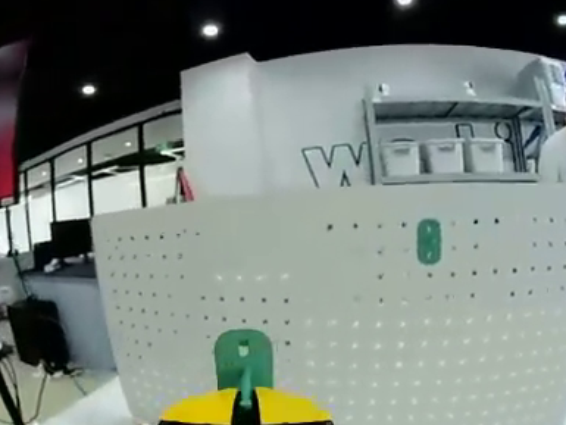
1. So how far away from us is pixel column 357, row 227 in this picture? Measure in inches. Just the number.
12.1
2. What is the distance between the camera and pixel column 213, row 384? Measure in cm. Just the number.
36.0
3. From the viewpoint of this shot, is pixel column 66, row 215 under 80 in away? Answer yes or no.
No
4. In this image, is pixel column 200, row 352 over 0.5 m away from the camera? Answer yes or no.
No
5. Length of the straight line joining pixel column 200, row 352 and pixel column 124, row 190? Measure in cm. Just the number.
400.1
